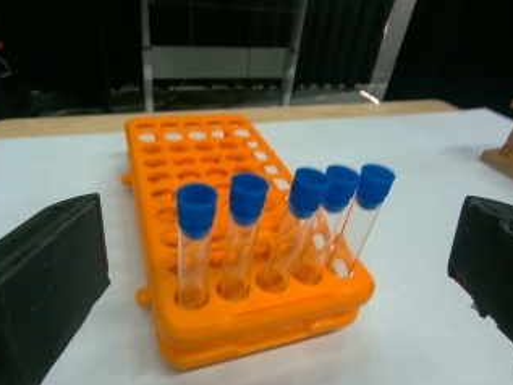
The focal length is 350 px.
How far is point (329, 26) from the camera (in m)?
2.279
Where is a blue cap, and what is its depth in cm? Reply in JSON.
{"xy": [198, 196], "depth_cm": 14.3}
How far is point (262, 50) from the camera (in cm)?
179.8
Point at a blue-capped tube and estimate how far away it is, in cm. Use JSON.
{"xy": [309, 183], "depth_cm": 15.5}
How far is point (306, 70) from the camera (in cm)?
241.2
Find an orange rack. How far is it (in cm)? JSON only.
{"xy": [185, 149], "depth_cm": 31.4}
